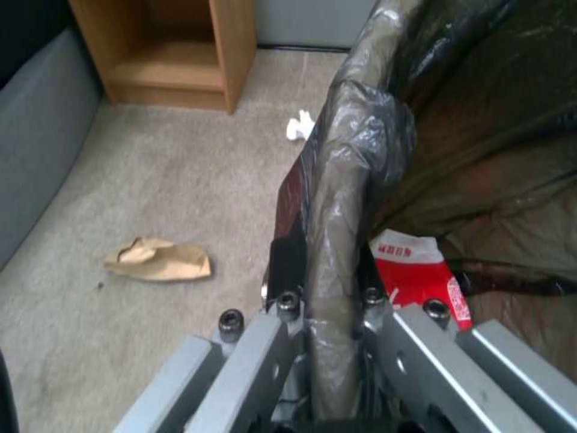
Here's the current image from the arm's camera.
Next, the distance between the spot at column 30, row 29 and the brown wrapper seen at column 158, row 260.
Around 534 mm.
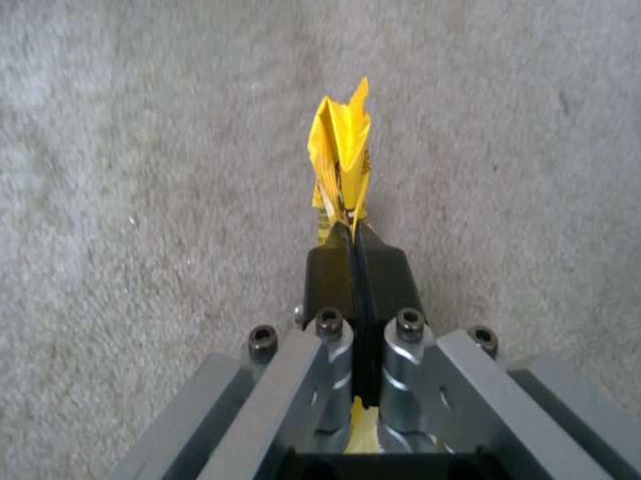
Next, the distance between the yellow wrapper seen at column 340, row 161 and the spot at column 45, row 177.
Around 153 mm.
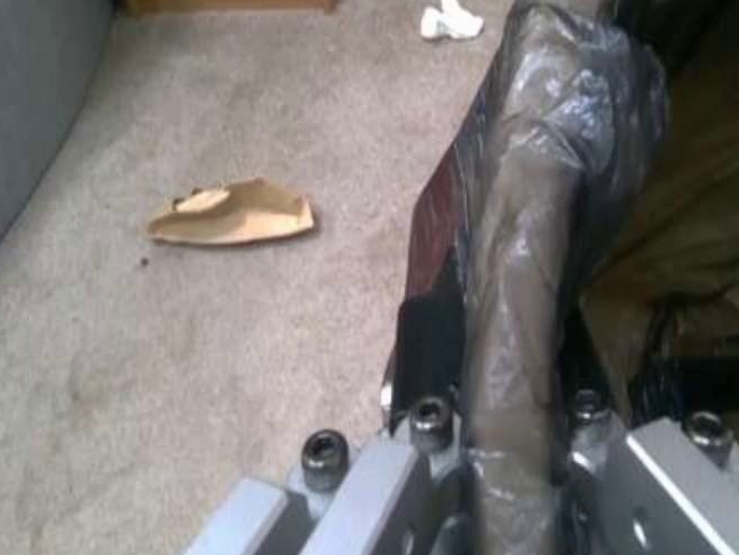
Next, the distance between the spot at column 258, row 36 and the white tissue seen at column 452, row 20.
Around 360 mm.
